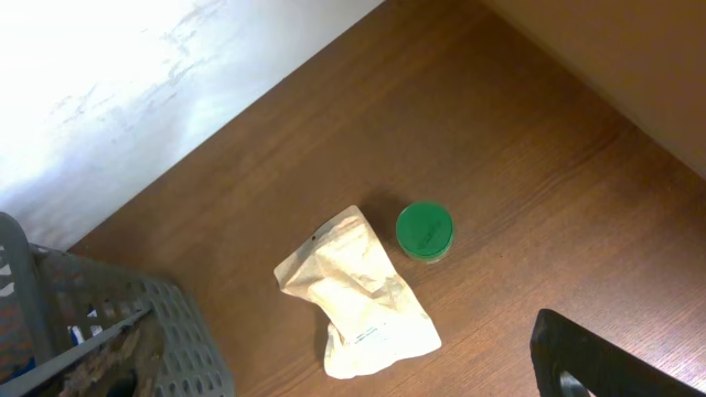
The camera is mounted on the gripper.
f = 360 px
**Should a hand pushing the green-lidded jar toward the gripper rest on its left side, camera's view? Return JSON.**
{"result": "no"}

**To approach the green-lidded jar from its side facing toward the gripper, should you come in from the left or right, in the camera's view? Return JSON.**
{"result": "left"}

